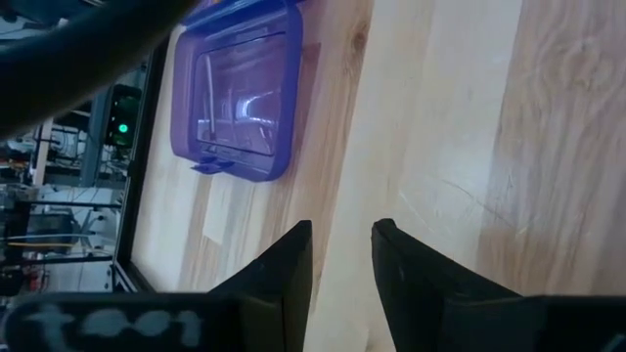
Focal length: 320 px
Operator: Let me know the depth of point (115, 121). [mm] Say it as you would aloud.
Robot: Two thousand five hundred millimetres
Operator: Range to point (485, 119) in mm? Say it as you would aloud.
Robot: One hundred forty-eight millimetres
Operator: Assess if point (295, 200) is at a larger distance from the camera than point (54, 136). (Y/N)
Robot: N
